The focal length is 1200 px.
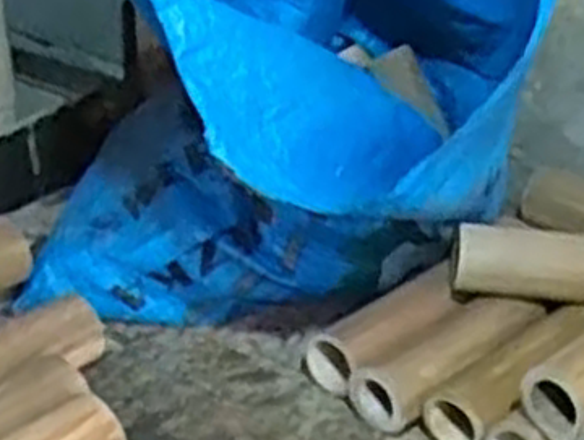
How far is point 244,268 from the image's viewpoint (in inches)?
39.62

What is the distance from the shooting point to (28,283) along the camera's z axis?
1034 millimetres

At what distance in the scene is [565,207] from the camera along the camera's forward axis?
1049 mm

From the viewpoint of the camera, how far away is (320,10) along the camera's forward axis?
0.99m

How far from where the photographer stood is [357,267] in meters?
1.04

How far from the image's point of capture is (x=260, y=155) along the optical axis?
789mm

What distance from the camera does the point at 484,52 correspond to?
1.10 m

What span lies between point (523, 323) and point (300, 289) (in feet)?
0.63

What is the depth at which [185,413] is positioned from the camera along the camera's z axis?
928 millimetres

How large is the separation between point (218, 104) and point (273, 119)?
0.193 ft

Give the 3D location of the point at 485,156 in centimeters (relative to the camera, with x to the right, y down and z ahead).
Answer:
(14.6, -4.8, 89.6)

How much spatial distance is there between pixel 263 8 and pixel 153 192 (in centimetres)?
17.6

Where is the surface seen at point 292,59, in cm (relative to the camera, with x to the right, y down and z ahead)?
(0.1, -11.1, 82.2)

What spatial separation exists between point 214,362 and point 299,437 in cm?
12.5

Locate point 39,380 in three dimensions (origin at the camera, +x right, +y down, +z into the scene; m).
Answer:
(-0.181, 0.115, 0.867)

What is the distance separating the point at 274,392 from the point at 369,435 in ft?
0.31

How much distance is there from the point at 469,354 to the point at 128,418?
263 mm

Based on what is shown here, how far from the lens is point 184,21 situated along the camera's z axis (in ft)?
2.44
